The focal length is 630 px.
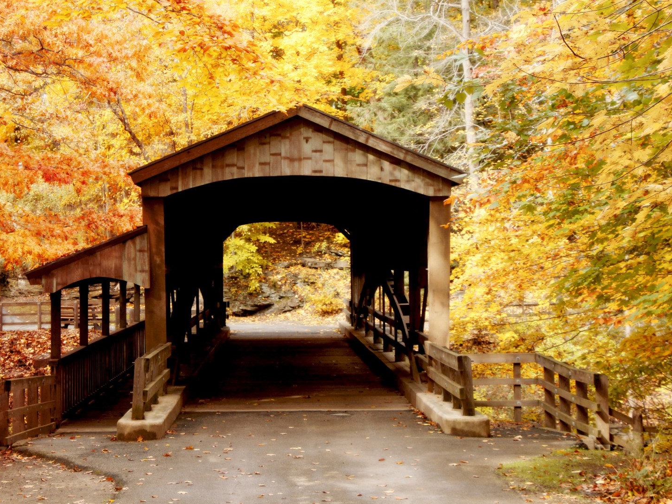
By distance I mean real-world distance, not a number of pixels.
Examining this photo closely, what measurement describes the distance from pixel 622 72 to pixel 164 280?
6410 millimetres

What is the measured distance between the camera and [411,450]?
6.62 meters

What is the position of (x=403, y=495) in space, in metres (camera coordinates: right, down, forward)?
(0.54, 1.95, 5.05)

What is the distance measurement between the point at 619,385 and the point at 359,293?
1006 centimetres

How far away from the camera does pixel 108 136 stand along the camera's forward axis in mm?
18320

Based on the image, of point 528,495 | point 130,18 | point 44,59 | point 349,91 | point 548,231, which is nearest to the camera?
point 528,495

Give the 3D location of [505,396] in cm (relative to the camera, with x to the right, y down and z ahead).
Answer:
(402, 343, 1510)

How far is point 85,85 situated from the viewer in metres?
12.6

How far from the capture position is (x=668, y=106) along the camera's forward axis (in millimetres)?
3286

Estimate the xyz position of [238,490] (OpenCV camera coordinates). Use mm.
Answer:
(-811, 1986, 5176)

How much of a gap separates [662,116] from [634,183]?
3341 mm

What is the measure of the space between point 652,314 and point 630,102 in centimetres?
224

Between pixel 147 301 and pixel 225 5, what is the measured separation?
889 cm

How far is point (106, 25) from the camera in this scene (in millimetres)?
13648

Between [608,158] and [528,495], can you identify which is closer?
[608,158]

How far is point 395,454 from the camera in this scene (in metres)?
6.47

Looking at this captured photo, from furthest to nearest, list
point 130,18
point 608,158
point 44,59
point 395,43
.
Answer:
point 395,43
point 130,18
point 44,59
point 608,158

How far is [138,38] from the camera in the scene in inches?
562

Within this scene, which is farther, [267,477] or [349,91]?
[349,91]

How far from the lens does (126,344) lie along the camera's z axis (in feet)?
39.6

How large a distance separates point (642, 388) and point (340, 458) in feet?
14.7

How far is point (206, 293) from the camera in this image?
49.2 ft

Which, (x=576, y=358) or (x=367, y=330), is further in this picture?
(x=367, y=330)
